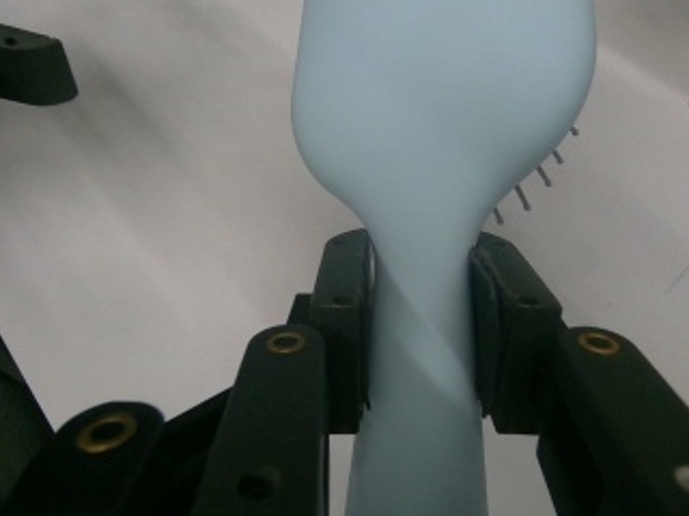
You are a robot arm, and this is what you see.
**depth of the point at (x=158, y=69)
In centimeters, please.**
26.0

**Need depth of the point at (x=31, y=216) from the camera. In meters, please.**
0.242

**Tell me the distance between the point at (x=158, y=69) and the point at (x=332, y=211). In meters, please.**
0.136

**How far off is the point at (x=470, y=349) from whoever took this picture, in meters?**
0.086

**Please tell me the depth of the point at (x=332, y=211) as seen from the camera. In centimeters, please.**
20.7

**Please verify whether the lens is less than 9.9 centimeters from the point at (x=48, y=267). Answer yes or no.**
no

